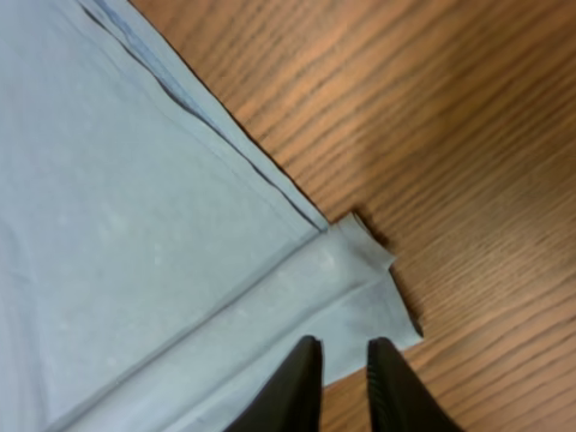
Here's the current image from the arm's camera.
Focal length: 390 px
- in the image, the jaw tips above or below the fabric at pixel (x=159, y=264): Below
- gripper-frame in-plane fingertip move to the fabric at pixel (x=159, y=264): Left 105 millimeters and down 46 millimeters
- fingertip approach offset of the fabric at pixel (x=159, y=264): 115 millimeters
